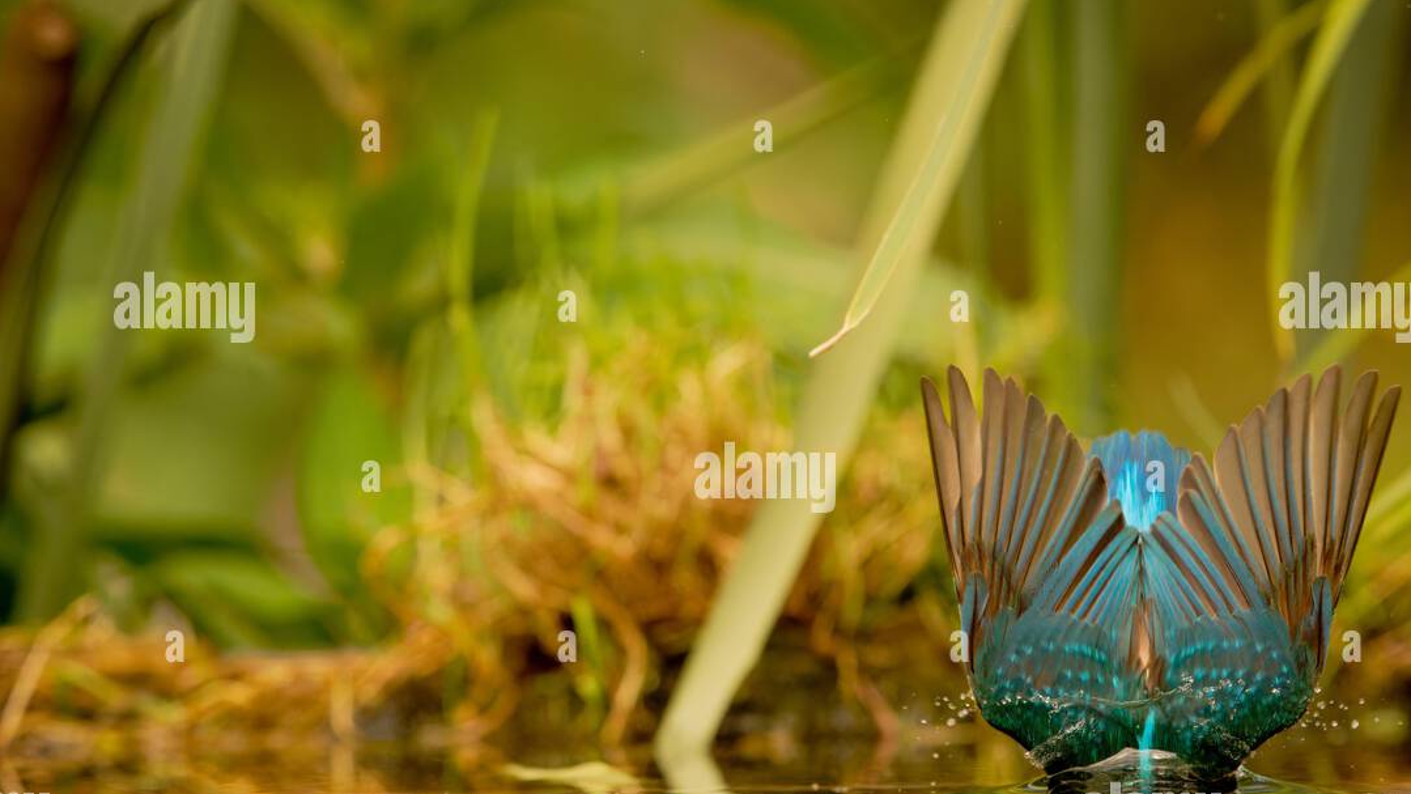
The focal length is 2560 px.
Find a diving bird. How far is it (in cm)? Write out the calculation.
Position in the image: (1151, 569)
Edges: (961, 603), (1359, 529)
Size in the image = √((1359 - 961)² + (603 - 529)²) = 405 px
Real size ≈ 7.0 cm
Distance = focal length · real size / size in the image = 2560 · 7.0 / 405 = 44.2 cm
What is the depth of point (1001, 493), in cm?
44.6
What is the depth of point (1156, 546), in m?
0.440
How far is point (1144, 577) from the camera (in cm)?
43.9
